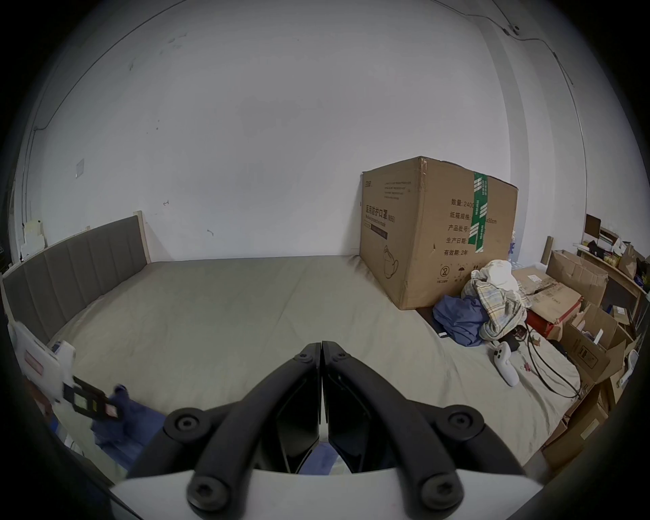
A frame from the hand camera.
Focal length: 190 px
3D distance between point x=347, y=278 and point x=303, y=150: 28.7 inches.
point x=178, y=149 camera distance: 32.9 inches.
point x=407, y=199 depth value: 22.0 inches.
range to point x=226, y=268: 36.8 inches.
